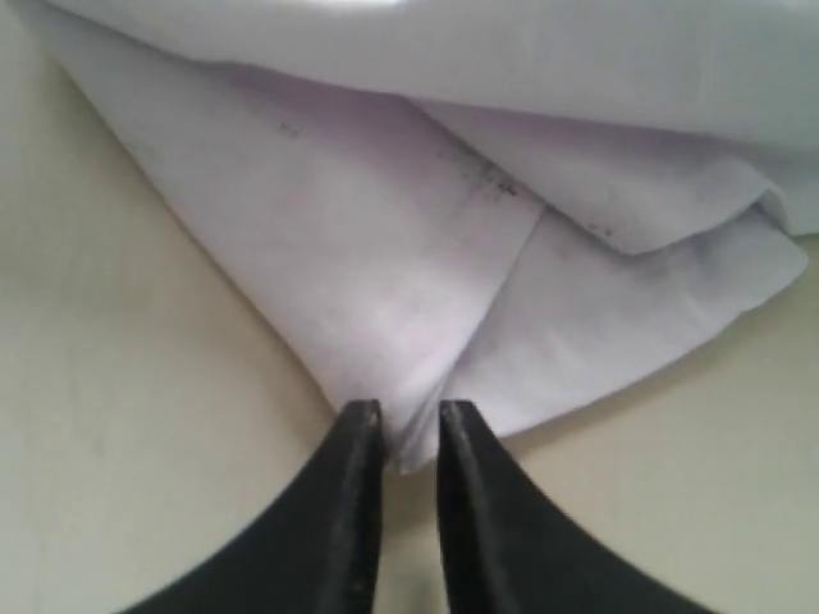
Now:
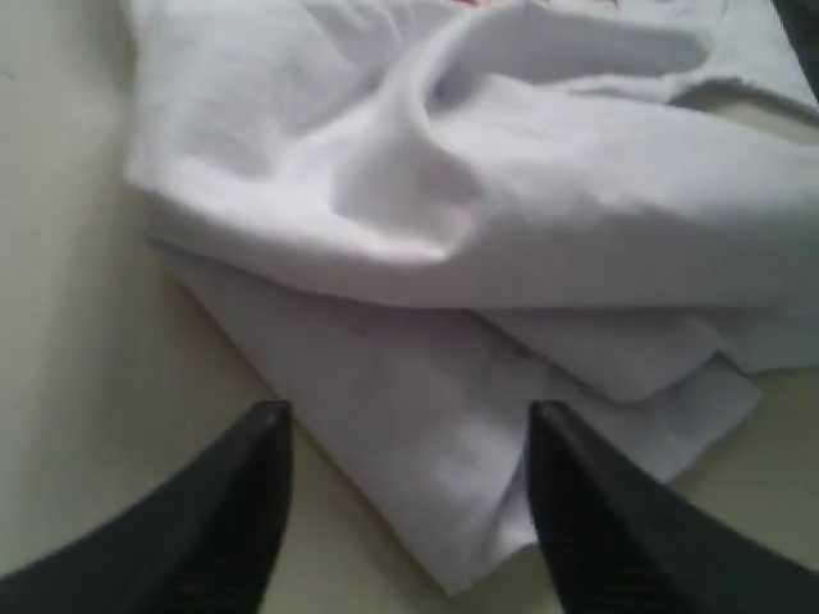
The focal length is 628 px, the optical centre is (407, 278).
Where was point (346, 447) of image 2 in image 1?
[252, 281]
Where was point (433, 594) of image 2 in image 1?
hidden
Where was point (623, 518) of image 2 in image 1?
on the gripper
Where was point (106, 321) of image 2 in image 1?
out of view
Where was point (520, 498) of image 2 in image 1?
[480, 364]
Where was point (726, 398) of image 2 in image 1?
[766, 262]
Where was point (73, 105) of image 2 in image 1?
out of view
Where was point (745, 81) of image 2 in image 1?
out of view
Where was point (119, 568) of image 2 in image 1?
on the gripper
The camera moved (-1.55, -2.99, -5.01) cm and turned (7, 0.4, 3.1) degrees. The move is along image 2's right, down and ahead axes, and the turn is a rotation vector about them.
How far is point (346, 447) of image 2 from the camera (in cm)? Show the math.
In image 1: (252, 281)
Lens distortion: small
Corrected for the turn = (252, 281) rotated by (-7, -0.4, -3.1) degrees = (248, 367)
Parallax in x = 248 - 346 = -98 px
Pixels from centre = 248 - 407 = -159 px
Depth = (focal length * move right - pixels from centre * move ahead) / parallax = (628 * (-1.55) - (-159) * (-5.01)) / (-98) = (-973.4 - 796.59) / (-98) = -1769.99 / (-98) = 18.1 cm
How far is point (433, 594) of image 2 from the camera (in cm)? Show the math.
In image 1: hidden, so can't triangulate
Estimated depth ≈ 17.5 cm
